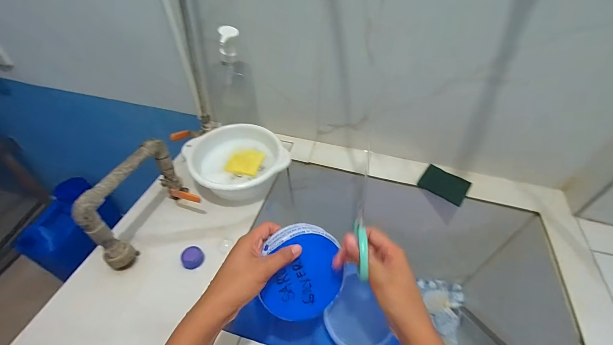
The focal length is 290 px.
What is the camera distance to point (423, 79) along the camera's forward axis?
605mm

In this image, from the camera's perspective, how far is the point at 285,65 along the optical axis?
0.67 meters

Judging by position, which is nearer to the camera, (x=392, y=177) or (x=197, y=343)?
(x=197, y=343)

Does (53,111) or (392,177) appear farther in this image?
(53,111)

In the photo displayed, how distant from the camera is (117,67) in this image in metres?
1.12

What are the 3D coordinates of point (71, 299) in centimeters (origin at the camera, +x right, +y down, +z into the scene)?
(-42.5, 23.0, 52.5)

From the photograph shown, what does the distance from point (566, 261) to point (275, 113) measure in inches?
26.86

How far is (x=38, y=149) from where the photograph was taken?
1.41 meters

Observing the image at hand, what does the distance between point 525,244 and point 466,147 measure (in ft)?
0.84

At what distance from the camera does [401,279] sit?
0.957 feet

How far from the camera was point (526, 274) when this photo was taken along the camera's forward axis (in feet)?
2.09

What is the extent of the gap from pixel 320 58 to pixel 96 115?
1165mm

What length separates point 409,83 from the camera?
2.038 feet

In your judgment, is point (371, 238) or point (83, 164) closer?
point (371, 238)

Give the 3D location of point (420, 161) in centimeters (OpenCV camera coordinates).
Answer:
(28.4, -2.7, 72.3)

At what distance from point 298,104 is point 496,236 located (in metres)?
0.60

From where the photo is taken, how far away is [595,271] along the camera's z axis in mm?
536

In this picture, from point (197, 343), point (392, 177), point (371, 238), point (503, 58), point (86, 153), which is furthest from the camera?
point (86, 153)

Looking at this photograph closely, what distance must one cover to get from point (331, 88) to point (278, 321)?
48.8 cm

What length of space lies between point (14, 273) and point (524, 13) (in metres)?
2.18

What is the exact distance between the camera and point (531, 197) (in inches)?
26.40

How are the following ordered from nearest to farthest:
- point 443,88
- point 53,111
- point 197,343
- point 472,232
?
point 197,343 → point 443,88 → point 472,232 → point 53,111

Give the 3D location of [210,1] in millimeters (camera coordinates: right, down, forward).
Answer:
(-203, -360, 612)
